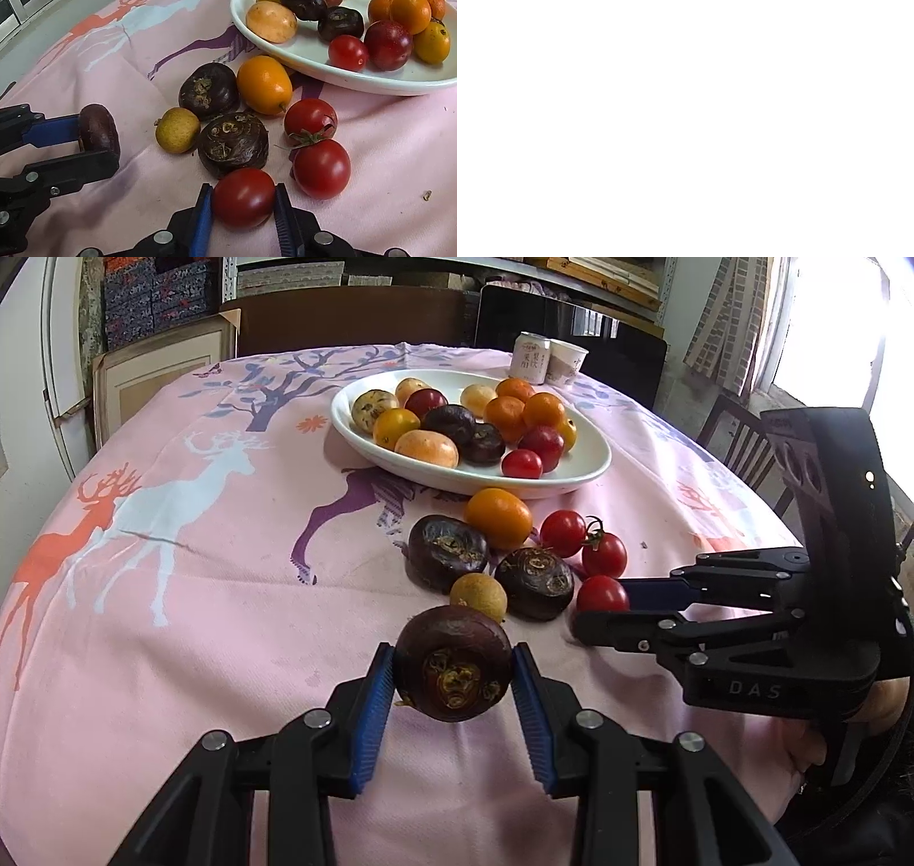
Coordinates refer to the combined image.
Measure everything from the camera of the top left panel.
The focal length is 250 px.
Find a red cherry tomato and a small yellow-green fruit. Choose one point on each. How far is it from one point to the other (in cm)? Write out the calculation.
Red cherry tomato: pixel (243, 196), depth ~ 10.5 cm
Small yellow-green fruit: pixel (176, 130), depth ~ 14.6 cm
Offset across the image ~ 4.9 cm
Depth offset = 14.6 - 10.5 = 4.1 cm
Total distance = sqrt(offset across the image**2 + depth offset**2) = sqrt(4.9**2 + 4.1**2) = 6.4 cm
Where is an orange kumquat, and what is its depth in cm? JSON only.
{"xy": [263, 85], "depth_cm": 15.0}
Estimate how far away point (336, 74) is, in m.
0.139
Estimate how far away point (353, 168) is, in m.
0.134
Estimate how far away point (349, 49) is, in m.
0.156
